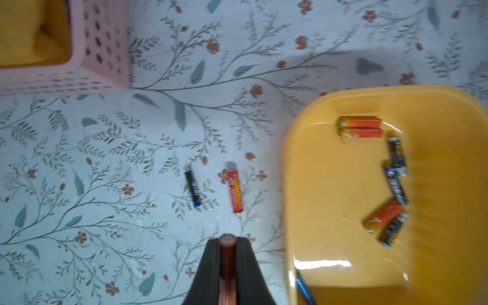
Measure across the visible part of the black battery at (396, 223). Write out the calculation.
Actual size ~ 4.2 cm
Opposite edges: (383, 245), (404, 212)
Size in the image = sqrt((404 - 383)**2 + (245 - 212)**2) = 39 px
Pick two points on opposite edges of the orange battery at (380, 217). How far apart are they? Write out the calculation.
Actual size ~ 4.5 cm
Opposite edges: (366, 229), (398, 204)
Size in the image = sqrt((398 - 366)**2 + (229 - 204)**2) = 41 px
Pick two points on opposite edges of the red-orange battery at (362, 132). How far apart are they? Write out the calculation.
Actual size ~ 4.5 cm
Opposite edges: (339, 132), (382, 132)
Size in the image = 382 - 339 = 43 px
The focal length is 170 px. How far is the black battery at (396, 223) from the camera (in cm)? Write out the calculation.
Depth = focal length * actual size / size in the image = 170 * 4.2 / 39 = 18.3 cm
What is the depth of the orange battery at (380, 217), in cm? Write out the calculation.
Depth = focal length * actual size / size in the image = 170 * 4.5 / 41 = 18.7 cm
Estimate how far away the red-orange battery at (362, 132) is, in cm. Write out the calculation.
Depth = focal length * actual size / size in the image = 170 * 4.5 / 43 = 17.8 cm
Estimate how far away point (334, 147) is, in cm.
19.6
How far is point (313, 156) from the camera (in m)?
0.20
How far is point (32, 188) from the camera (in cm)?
23.3
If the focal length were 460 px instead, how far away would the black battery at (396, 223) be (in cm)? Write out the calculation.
Depth = focal length * actual size / size in the image = 460 * 4.2 / 39 = 49.5 cm
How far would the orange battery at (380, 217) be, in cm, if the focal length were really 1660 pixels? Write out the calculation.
Depth = focal length * actual size / size in the image = 1660 * 4.5 / 41 = 182.2 cm
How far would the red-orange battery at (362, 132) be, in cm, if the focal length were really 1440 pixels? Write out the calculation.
Depth = focal length * actual size / size in the image = 1440 * 4.5 / 43 = 150.7 cm
